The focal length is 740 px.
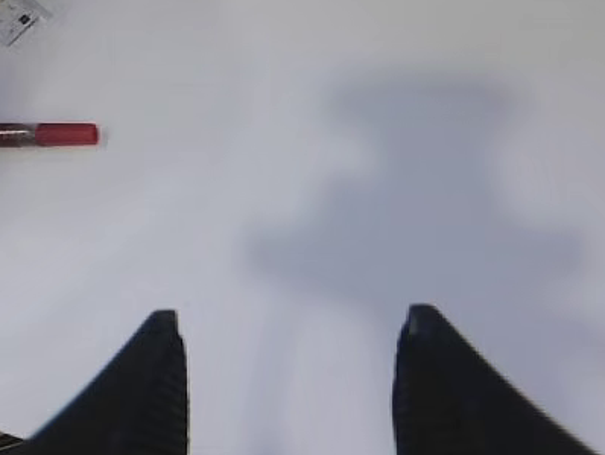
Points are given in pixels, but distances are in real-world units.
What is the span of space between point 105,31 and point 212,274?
0.17 meters

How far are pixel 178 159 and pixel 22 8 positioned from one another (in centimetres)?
13.6

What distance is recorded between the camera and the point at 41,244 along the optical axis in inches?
16.77

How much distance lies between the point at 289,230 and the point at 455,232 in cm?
9.1

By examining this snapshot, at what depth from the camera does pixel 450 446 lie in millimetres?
90

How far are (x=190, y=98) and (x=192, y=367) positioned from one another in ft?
0.51

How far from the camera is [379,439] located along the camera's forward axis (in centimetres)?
39.1

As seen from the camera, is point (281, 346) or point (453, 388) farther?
point (281, 346)

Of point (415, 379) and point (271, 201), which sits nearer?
point (415, 379)

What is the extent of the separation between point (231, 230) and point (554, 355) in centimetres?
18.3

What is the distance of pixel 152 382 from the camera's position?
0.312ft

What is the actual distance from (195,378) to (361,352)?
0.293 feet

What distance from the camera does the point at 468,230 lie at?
0.41 m

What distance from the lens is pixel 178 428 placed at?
0.362 feet

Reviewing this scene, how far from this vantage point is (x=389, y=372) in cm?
39.8

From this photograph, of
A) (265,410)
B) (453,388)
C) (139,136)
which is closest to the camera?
(453,388)

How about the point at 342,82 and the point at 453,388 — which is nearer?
the point at 453,388

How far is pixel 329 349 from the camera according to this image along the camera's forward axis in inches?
15.85

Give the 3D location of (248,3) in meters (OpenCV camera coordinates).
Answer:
(-0.033, -0.137, 0.448)

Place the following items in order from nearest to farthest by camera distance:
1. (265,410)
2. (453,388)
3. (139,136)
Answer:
(453,388) < (265,410) < (139,136)

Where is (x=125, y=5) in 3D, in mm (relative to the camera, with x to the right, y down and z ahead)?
(-110, -138, 454)

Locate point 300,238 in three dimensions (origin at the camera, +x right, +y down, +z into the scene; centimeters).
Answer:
(-0.1, 0.6, 41.6)

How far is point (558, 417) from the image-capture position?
1.271 ft
